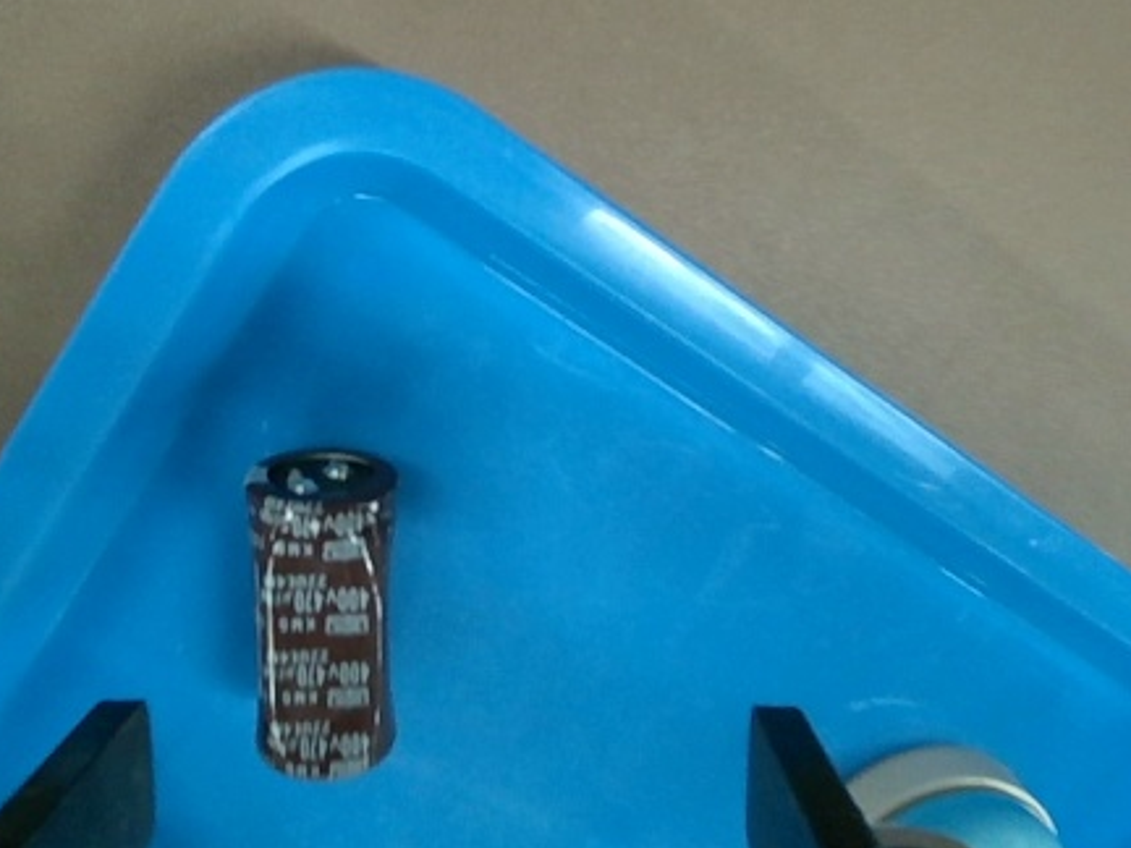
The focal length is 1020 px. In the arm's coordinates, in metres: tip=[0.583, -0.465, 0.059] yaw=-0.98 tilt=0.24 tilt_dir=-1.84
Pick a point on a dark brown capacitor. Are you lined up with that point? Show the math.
Dark brown capacitor: pixel (320, 616)
Spot straight below the gripper: (420, 582)
Gap right in the image ≈ -0.021 m
Gap up in the image ≈ 0.008 m (as if seen from straight overhead; perspective puts the point's pixel below the landing spot)
Image right, in the arm's axes = (cos(yaw), sin(yaw)) = (cos(-0.98), sin(-0.98)) = (0.557, -0.830)
Image up, in the arm's axes = (-sin(yaw), cos(yaw)) = (0.830, 0.557)
Move = gap right * image right + gap up * image up = -0.021 * (0.557, -0.830) + 0.008 * (0.830, 0.557) = (-0.005, 0.022) m
New position = tip + move = (0.583, -0.465) + (-0.005, 0.022) = (0.578, -0.443) m
Distance to move = sqrt((-0.005)^2 + 0.022^2) = 0.023 m
Lined up (within 0.02 m)? 0.023 >= 0.02, so no
